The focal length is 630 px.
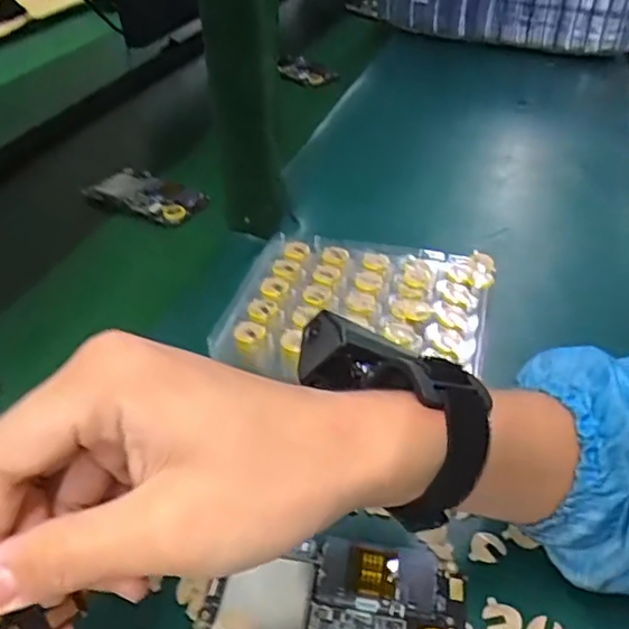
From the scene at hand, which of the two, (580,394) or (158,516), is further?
(580,394)

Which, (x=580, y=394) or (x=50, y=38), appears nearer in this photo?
(x=580, y=394)

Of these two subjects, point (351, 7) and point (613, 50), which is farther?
point (351, 7)

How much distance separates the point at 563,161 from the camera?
2.353 feet

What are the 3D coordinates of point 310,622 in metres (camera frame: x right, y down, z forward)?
(-0.002, 0.145, 0.297)

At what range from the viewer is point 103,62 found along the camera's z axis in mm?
1040

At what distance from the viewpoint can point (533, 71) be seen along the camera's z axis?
0.940 m

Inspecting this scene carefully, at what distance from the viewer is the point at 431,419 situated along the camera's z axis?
23.1 cm

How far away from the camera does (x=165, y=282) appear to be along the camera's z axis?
572 mm

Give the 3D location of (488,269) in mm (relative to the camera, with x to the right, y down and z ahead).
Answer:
(126, -33, 458)

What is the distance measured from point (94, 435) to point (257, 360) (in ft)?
0.698

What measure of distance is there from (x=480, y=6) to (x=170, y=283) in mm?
647

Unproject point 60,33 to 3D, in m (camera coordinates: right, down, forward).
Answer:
(-0.452, -0.502, 1.126)

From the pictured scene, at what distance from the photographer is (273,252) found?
0.495m

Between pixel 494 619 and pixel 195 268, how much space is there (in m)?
0.374

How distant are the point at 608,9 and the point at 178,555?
1.007 m

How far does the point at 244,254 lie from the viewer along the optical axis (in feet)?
1.785

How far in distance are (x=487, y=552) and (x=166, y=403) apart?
0.214 metres

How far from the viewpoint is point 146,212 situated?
61.3 cm

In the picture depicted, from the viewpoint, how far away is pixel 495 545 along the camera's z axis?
32.8 cm

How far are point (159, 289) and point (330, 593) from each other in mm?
347

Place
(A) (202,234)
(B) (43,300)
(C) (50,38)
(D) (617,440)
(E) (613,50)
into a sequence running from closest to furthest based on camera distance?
1. (D) (617,440)
2. (A) (202,234)
3. (B) (43,300)
4. (E) (613,50)
5. (C) (50,38)

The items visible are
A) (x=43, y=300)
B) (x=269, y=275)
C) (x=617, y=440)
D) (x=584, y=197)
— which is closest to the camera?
(x=617, y=440)
